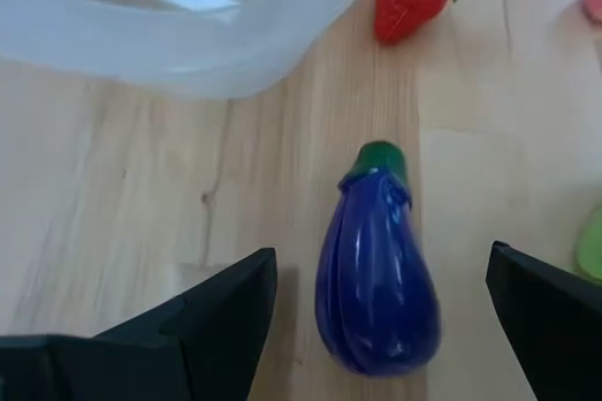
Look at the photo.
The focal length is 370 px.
If the photo were flipped upside down, which of the toy eggplant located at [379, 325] or the small red strawberry located at [409, 5] would end up nearer the top edge?
The toy eggplant.
Plotting raw top-origin pixel (x, y) centers on a standard y-up chart, which point sits nearer the chart's bottom, the toy eggplant or the small red strawberry located at [409, 5]?
The small red strawberry.
